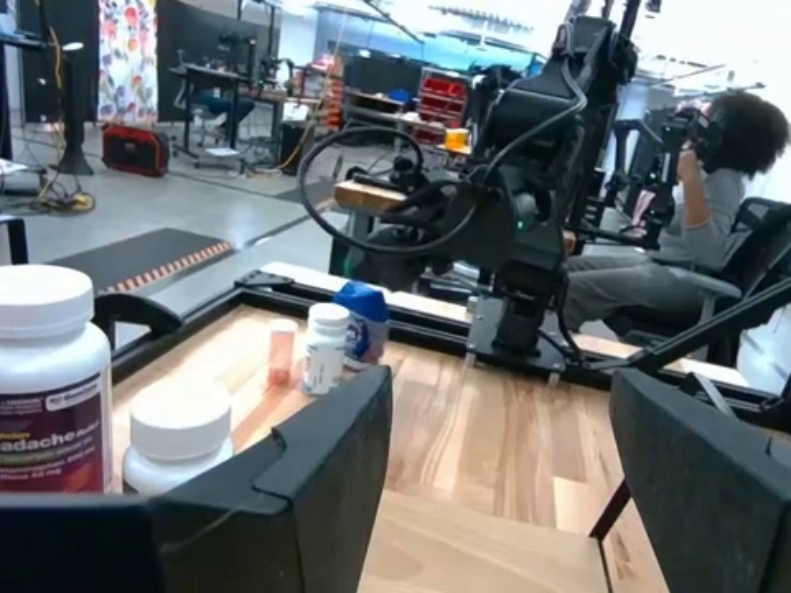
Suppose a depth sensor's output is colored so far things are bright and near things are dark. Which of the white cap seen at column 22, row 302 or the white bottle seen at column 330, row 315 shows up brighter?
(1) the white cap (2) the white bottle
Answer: 2
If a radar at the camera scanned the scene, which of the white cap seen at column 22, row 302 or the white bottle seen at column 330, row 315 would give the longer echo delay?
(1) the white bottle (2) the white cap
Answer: 1
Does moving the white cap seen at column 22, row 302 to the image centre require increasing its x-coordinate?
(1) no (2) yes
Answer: 2
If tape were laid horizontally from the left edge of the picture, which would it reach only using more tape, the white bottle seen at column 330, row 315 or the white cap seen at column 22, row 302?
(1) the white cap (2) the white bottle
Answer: 2
